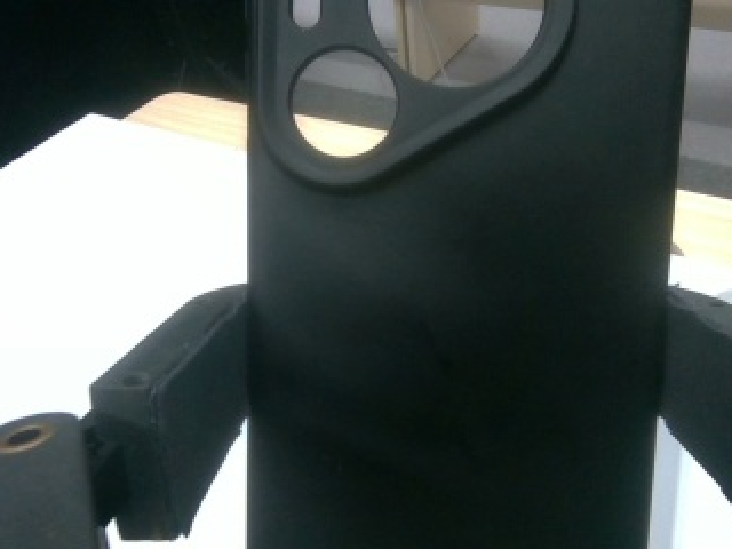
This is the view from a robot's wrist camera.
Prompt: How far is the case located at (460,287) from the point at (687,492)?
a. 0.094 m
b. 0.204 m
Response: b

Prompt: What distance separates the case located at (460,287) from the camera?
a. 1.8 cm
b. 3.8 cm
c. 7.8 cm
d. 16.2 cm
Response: c

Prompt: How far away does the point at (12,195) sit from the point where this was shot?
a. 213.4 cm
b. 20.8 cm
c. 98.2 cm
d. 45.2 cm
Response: d

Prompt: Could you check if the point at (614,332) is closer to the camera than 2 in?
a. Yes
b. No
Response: b

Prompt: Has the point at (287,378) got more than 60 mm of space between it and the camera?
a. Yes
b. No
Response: a

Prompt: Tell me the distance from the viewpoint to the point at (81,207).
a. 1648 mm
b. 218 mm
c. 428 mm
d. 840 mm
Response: c

